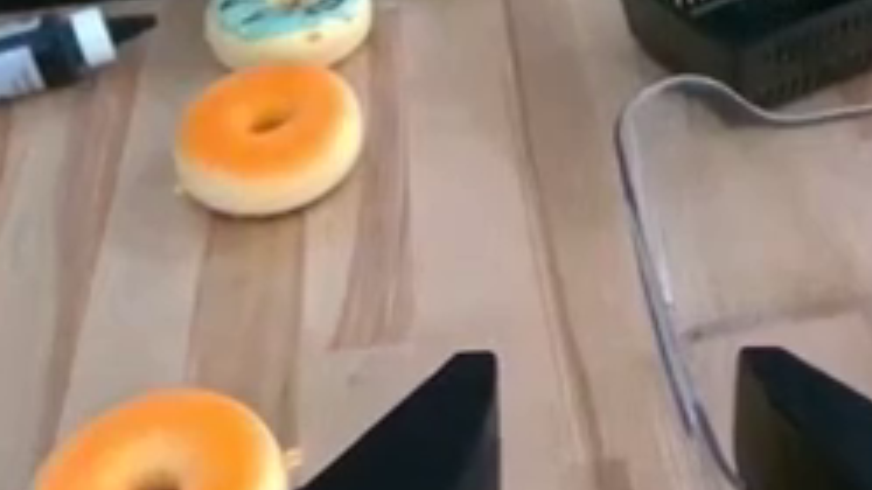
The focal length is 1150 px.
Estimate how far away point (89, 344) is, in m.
0.438
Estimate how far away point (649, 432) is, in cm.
38.9
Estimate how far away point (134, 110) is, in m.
0.552
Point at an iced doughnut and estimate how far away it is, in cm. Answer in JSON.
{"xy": [288, 12], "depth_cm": 55.3}
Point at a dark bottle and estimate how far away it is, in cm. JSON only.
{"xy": [22, 54], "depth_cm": 54.5}
